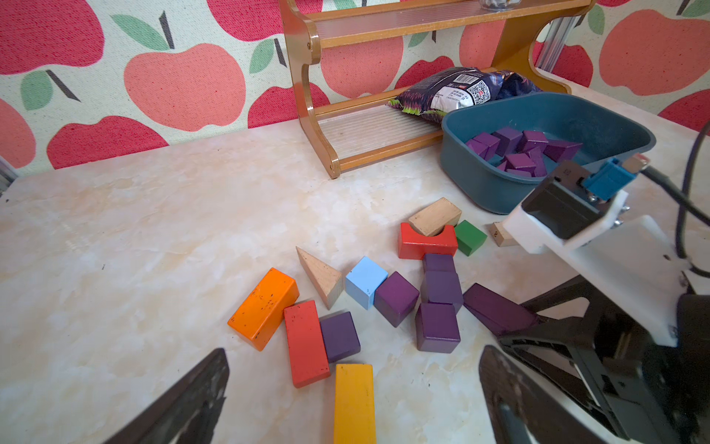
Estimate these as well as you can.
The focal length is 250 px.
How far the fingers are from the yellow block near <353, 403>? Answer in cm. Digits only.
11.7
